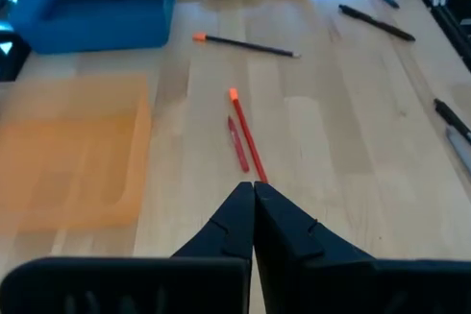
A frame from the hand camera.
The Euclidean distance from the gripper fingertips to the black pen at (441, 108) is 0.42 metres.
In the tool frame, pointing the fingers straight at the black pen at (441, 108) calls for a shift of 0.28 metres to the right and 0.04 metres down.
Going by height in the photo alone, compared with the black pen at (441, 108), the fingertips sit lower.
